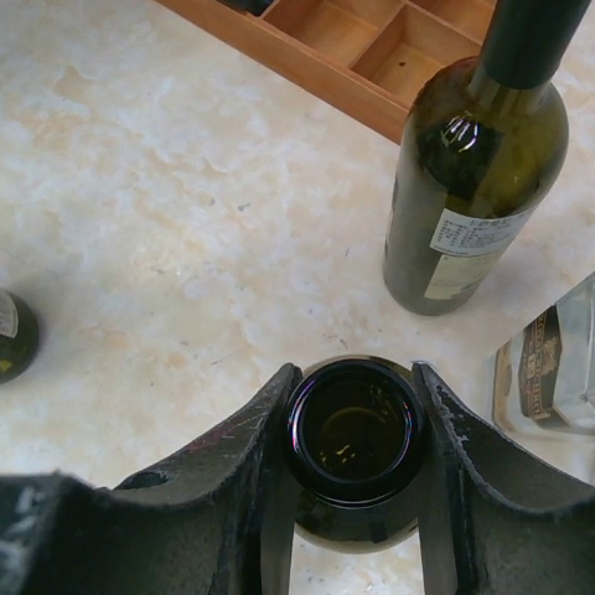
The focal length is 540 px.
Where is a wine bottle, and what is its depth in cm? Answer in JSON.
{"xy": [485, 129], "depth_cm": 21.3}
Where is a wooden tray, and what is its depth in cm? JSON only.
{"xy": [402, 37], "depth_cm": 46.5}
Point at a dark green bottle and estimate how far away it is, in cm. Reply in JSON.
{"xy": [353, 387], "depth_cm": 11.9}
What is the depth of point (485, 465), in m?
0.080
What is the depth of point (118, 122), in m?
0.446
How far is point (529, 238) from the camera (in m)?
0.431
